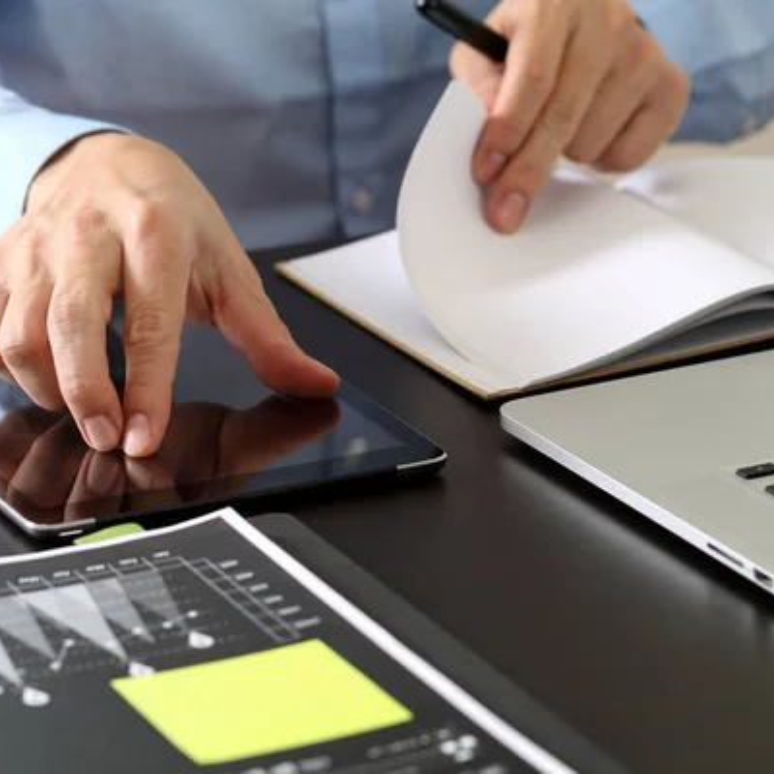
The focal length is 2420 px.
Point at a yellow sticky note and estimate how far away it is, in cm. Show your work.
Location: (260, 703)
Edge pixels: (128, 703), (403, 707)
Size in the image = sqrt((403 - 128)**2 + (707 - 703)**2) = 275 px
Real size ~ 8.6 cm
Distance from the camera = focal length * real size / size in the image = 2420 * 8.6 / 275 = 75.7 cm
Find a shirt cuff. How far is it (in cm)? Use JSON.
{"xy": [8, 169], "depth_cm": 111.0}
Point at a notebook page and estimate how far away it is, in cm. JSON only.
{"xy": [554, 262], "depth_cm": 113.0}
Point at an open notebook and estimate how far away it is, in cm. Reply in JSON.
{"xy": [639, 258], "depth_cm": 111.6}
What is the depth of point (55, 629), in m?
0.790
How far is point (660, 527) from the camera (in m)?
0.905
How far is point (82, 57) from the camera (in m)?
1.452
